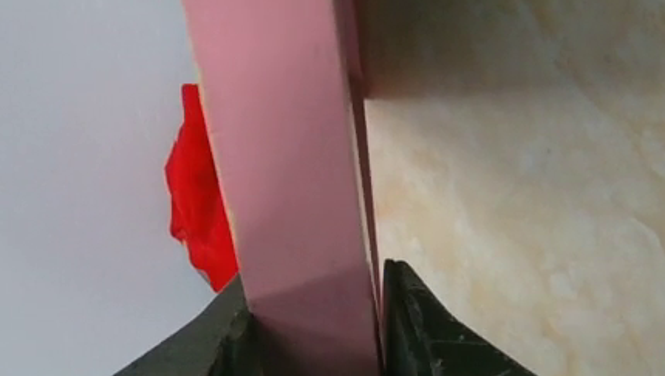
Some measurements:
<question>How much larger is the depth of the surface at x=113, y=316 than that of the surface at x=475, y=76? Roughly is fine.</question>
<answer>30 centimeters</answer>
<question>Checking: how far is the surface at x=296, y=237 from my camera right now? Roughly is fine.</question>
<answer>11 centimeters</answer>
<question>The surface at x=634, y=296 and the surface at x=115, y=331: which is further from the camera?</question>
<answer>the surface at x=115, y=331</answer>
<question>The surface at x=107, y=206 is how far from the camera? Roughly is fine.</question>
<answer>65 centimeters</answer>
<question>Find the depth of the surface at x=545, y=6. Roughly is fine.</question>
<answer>28 centimeters</answer>
